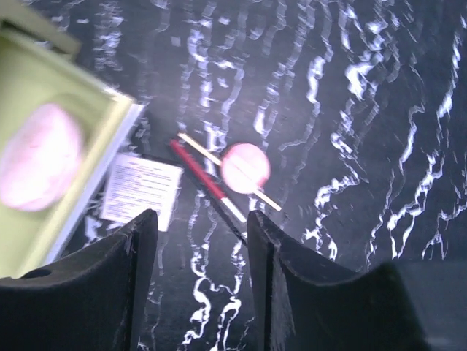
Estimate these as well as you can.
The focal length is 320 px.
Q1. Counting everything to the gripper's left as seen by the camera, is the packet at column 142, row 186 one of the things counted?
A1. Yes

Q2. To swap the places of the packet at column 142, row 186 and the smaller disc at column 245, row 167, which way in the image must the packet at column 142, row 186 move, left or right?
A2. Right

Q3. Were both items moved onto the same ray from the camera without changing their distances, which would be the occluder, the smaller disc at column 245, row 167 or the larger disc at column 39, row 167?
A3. The larger disc

